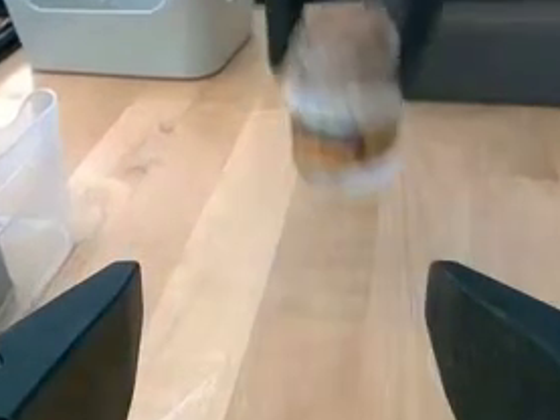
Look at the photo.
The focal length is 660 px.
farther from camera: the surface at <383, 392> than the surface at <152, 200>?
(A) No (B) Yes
A
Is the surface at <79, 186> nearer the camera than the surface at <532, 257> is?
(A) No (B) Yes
A
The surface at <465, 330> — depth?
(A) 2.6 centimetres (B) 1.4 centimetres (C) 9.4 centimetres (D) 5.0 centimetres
C
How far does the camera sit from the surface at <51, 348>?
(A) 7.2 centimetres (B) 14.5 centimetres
A
